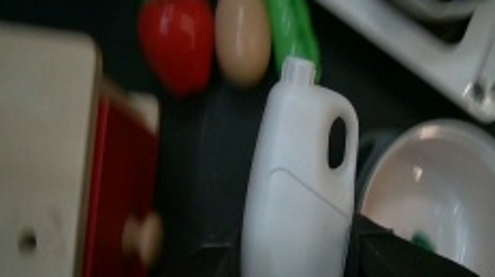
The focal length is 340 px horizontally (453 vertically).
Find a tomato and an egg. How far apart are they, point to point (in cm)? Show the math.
Tomato: pixel (178, 35), depth: about 21.5 cm
Egg: pixel (242, 30), depth: about 22.1 cm
Gap in the image plane: about 4.1 cm
Depth gap = 22.1 - 21.5 = 0.6 cm
Total distance = sqrt(gap in the image plane^2 + depth gap^2) = sqrt(4.1^2 + 0.6^2) = 4.1 cm
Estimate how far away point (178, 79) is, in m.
0.227
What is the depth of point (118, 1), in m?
0.250
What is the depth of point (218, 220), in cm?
24.7
